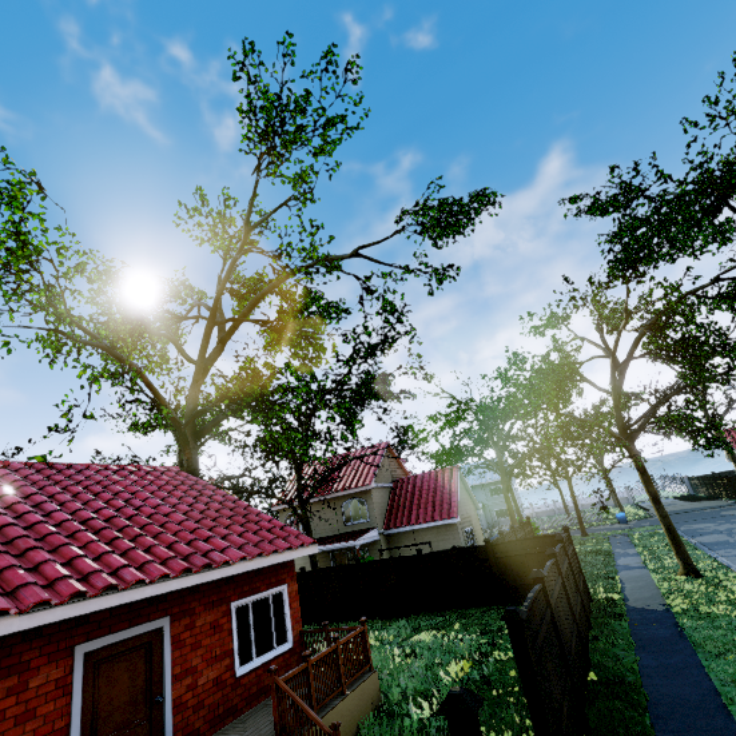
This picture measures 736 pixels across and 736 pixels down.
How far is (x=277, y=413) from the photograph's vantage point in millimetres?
17015

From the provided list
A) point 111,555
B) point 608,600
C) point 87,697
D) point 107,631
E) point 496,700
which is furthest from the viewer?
point 608,600

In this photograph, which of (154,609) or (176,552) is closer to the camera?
(154,609)

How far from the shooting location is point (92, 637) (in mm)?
6893

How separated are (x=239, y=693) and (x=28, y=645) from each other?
461 cm

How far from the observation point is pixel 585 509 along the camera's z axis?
207 feet

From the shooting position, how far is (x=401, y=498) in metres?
30.9

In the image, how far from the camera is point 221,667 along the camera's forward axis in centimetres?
882

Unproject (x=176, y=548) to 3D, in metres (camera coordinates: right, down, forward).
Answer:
(-3.96, 3.72, 8.76)

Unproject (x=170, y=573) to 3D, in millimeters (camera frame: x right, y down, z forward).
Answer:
(-3592, 3723, 7685)

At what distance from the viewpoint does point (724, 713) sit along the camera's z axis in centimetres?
770

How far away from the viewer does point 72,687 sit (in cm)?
644

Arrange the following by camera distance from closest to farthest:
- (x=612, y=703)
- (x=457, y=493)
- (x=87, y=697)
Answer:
(x=87, y=697) → (x=612, y=703) → (x=457, y=493)

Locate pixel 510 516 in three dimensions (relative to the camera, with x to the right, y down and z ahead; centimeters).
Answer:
(1002, 1048, 3079)

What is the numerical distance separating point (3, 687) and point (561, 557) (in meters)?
12.5

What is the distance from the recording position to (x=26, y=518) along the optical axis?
7976mm

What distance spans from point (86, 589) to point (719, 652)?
13.1 meters

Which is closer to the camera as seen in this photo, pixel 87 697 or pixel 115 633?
pixel 87 697

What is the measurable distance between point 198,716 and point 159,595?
7.77ft

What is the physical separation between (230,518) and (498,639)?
29.3 feet

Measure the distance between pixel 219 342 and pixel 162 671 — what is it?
18289 millimetres

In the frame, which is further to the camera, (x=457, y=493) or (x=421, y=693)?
(x=457, y=493)

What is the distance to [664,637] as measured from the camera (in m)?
11.5
